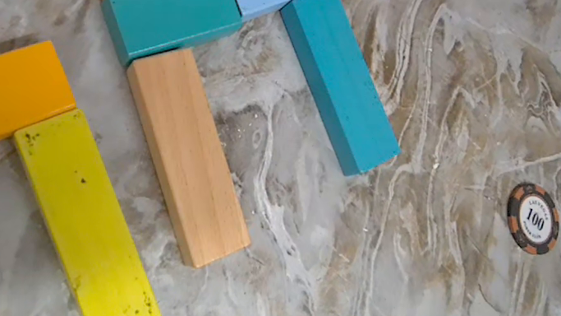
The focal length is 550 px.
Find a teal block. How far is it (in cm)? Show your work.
Position in the image: (324, 40)
Endpoints: (312, 92), (368, 69)
Size in pixels = √((368 - 312)² + (92 - 69)²) = 61 px
True size ≈ 3.3 cm
Depth = focal length × true size / size in pixels = 550 × 3.3 / 61 = 29.8 cm
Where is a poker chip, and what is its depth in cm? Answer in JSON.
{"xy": [532, 209], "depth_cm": 33.7}
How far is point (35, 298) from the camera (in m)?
0.225
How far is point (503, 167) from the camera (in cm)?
33.6
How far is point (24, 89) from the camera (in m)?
0.223
